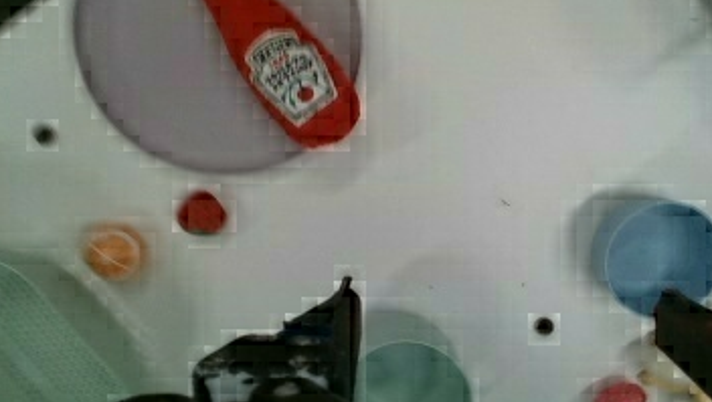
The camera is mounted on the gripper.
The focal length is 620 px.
Would the surface at (164, 295) be more than 80 centimetres from the camera in this shot?
=> no
I wonder if the surface at (148, 261) is further away from the camera than the surface at (344, 316).
=> yes
Where along the depth axis is the surface at (535, 364), counting from the camera in centimeters?
=> 55.1 centimetres
Camera distance of the surface at (280, 190) in centimeters?
=> 57.8 centimetres
Compute the norm of the vector from the surface at (132, 192) to the surface at (148, 261). Measure in centimeters.
=> 6.4 centimetres
Give me the depth of the surface at (142, 192). Measure in centimeters.
=> 57.2 centimetres
